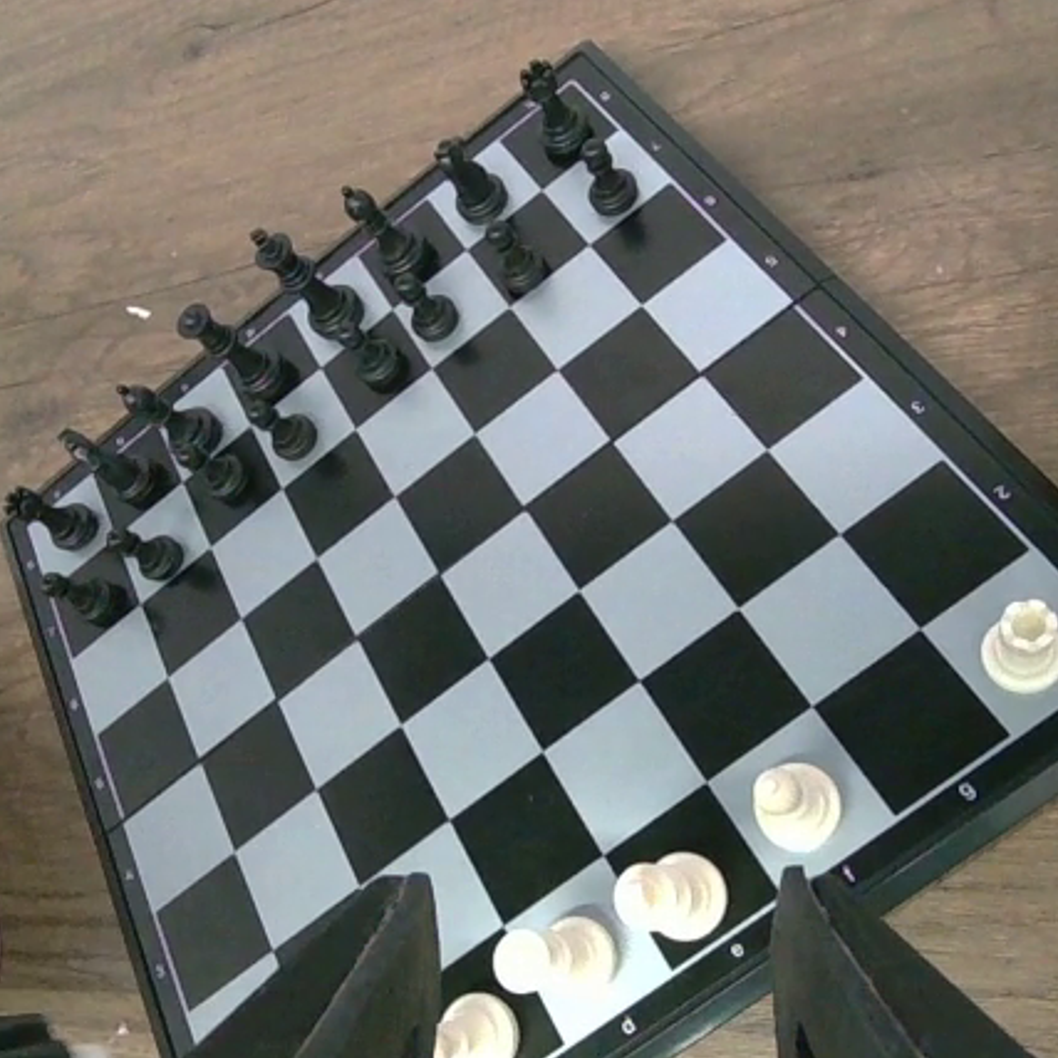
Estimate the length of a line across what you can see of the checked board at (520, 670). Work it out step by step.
Real size ≈ 27.7 cm
Endpoints: (143, 976), (911, 354)
Size in the image = √((911 − 143)² + (976 − 354)²) = 988 px
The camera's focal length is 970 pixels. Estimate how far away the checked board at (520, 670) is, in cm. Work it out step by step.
Distance from the camera = focal length × real size / size in the image = 970 × 27.7 / 988 = 27.2 cm
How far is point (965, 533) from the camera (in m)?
0.23
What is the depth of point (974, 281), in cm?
27.1
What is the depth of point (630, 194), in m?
0.30
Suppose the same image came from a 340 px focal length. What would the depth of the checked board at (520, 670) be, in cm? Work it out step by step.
Distance from the camera = focal length × real size / size in the image = 340 × 27.7 / 988 = 9.5 cm
